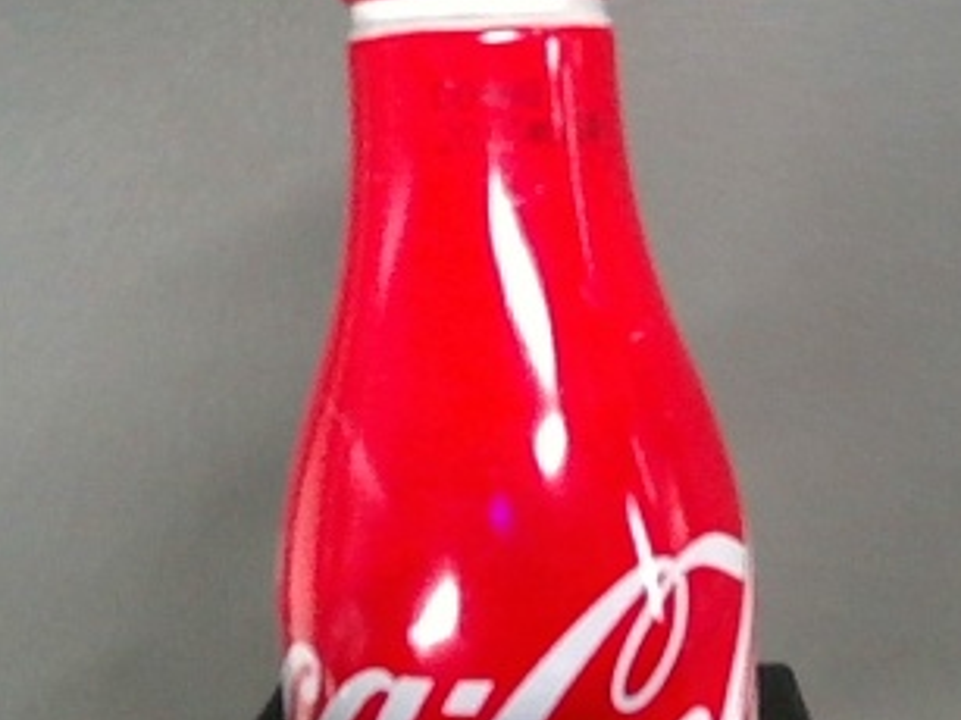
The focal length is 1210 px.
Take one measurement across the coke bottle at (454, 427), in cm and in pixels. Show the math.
True size: about 4.1 cm
Edge pixels: (308, 427), (715, 427)
Size in the image = 715 - 308 = 407 px
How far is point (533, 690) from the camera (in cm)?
11.1
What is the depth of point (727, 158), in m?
0.289
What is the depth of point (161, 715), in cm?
29.6
